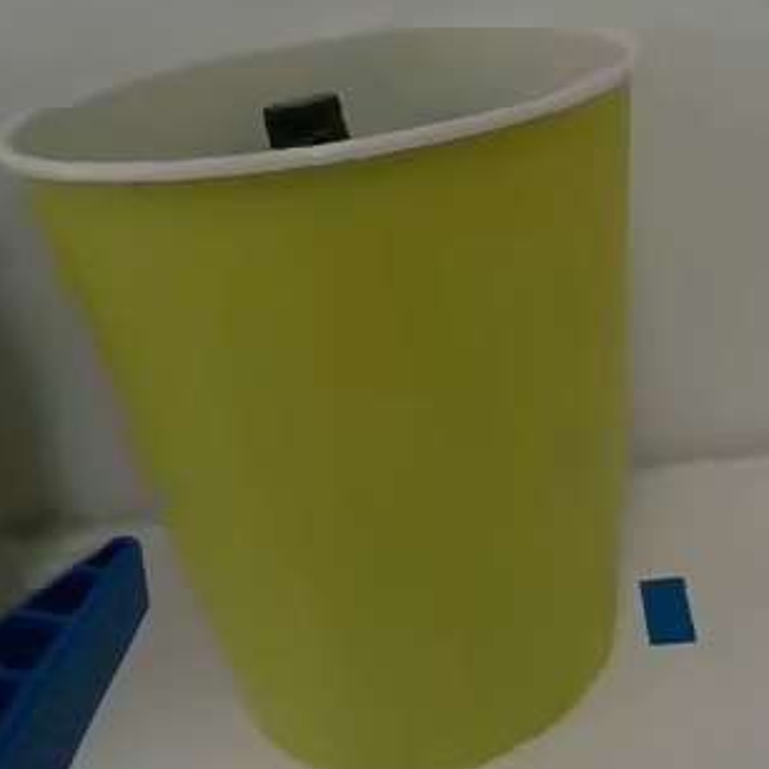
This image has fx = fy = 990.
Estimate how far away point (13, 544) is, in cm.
49.4
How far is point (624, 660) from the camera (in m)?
0.38
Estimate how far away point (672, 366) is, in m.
0.48
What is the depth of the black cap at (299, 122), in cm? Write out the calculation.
Actual span ≈ 3.0 cm
Endpoints: (266, 130), (342, 113)
Span in the image = √((342 − 266)² + (130 − 113)²) = 78 px
Distance = focal length × actual span ÷ span in the image = 990 × 3.0 ÷ 78 = 38.1 cm
